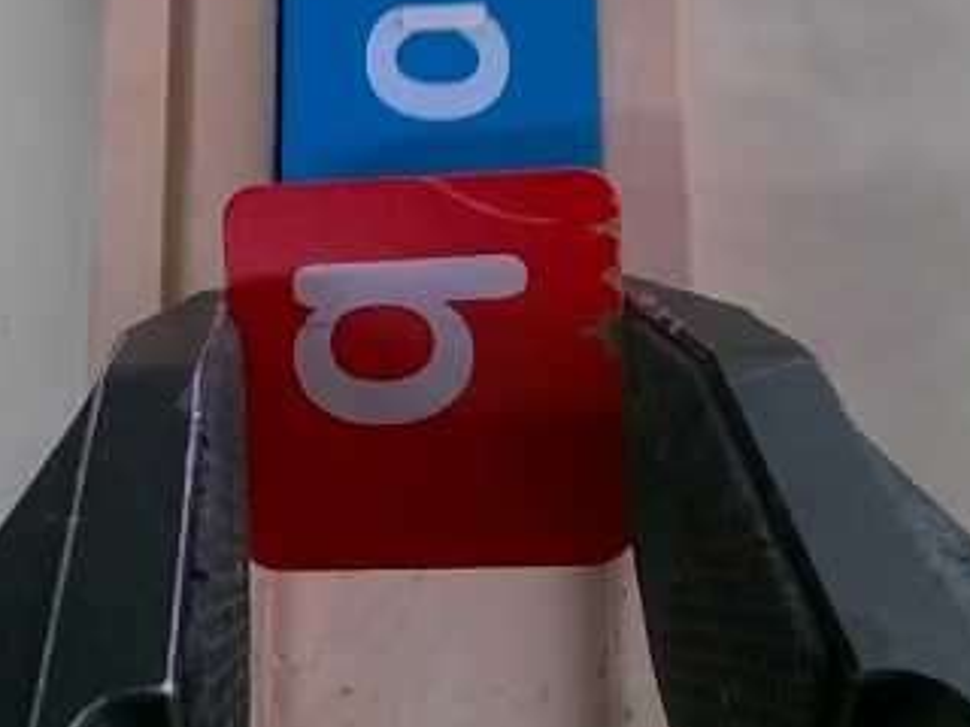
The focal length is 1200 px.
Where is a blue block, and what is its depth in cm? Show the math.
Pixel: (441, 31)
Edge pixels: (283, 48), (595, 48)
Apparent size = 595 - 283 = 312 px
Actual size: about 3.0 cm
Distance from the camera = focal length * actual size / apparent size = 1200 * 3.0 / 312 = 11.5 cm
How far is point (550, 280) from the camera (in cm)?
9.1
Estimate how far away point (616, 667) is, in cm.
10.7
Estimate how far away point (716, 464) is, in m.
0.070
